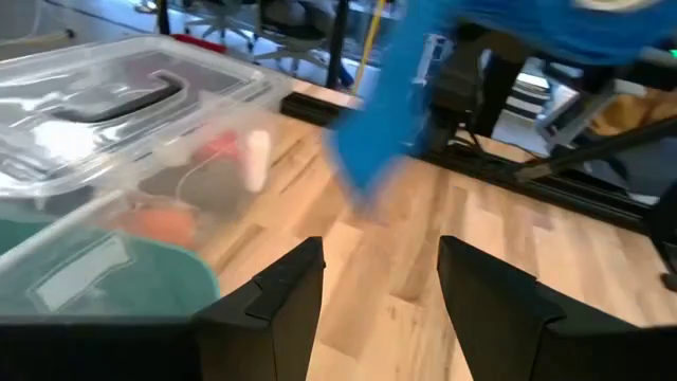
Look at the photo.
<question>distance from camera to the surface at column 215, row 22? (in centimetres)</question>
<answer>It's 288.4 cm away.</answer>
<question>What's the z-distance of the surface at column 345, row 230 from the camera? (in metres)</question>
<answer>Its depth is about 0.437 m.</answer>
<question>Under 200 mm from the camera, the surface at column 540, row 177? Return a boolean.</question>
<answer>False</answer>
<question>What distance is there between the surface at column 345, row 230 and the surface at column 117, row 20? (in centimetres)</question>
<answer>It's about 342.1 cm.</answer>
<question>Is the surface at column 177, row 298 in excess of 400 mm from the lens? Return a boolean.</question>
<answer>False</answer>
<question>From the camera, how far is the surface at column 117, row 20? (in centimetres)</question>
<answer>It's about 285.5 cm away.</answer>
